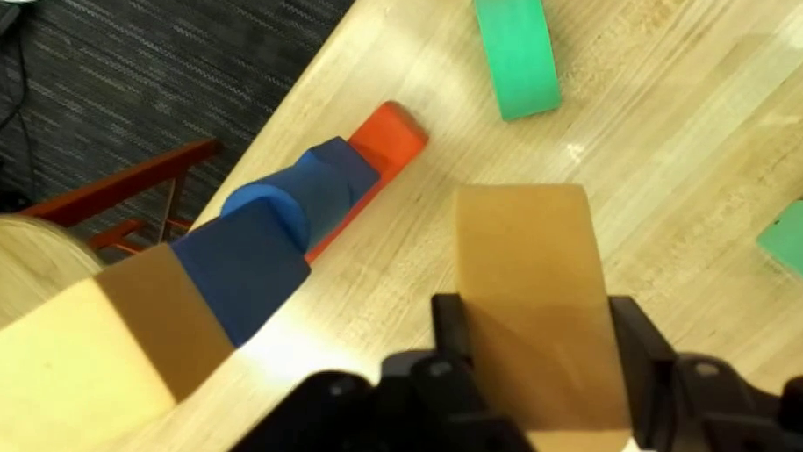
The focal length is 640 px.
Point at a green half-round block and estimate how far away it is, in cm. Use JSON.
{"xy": [507, 5], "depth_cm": 37.2}
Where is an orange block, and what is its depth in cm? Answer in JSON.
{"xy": [390, 137], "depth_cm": 39.4}
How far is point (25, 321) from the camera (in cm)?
14.9
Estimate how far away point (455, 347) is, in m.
0.136
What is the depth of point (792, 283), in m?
0.437
